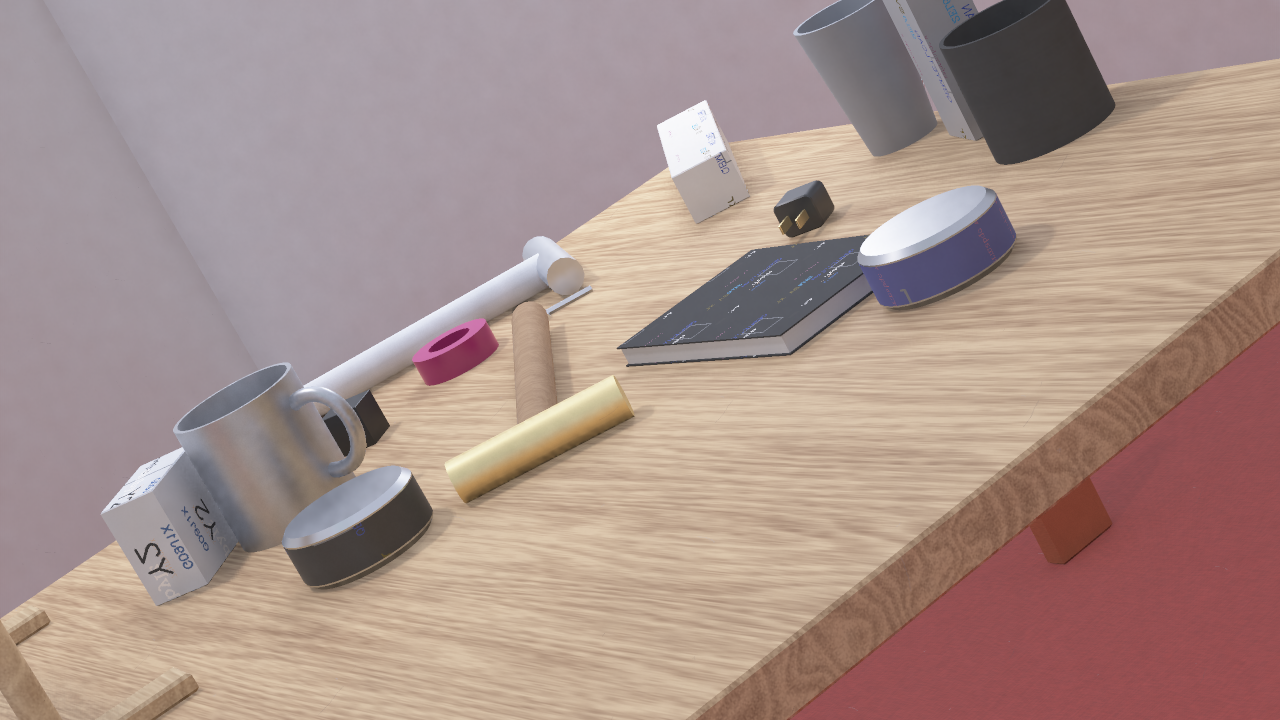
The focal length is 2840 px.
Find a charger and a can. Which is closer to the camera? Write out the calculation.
Charger: pixel (803, 209), depth ≈ 181.1 cm
Can: pixel (357, 527), depth ≈ 159.6 cm
Comparison: 159.6 < 181.1
Answer: can
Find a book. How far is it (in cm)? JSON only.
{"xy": [757, 306], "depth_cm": 166.3}
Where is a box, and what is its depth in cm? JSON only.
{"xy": [170, 527], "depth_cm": 174.7}
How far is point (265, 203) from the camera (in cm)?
572.0
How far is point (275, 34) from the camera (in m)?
5.549
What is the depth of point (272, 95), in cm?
560.9
